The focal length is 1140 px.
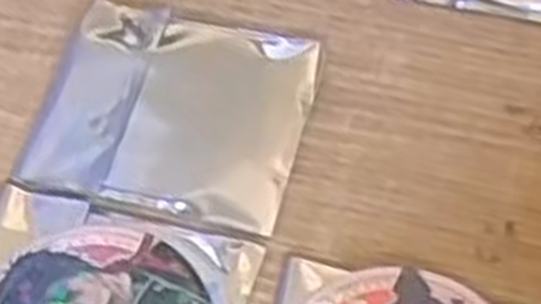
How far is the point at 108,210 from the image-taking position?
32.1cm

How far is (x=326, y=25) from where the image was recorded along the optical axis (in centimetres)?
36.2

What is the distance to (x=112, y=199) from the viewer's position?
32.4 centimetres

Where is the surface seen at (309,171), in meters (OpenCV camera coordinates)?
(0.011, 0.006, 0.329)

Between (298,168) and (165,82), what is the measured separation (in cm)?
5.0

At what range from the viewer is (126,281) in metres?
0.301

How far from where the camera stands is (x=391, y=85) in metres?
0.347

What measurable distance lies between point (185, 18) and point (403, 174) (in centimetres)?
9.1

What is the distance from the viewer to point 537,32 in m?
0.354

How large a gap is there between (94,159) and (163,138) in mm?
21

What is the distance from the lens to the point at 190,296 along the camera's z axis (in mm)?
300

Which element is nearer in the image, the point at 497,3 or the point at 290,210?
the point at 290,210

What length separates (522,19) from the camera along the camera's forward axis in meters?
0.357

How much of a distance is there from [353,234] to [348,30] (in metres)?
0.076

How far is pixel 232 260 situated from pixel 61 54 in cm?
9.8

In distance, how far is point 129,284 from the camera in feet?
0.987

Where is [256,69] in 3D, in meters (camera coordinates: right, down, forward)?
(-0.004, -0.025, 0.345)

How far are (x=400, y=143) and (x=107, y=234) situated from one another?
3.49 inches

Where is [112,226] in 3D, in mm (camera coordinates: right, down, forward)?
(-44, 21, 314)

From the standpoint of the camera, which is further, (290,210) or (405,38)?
(405,38)
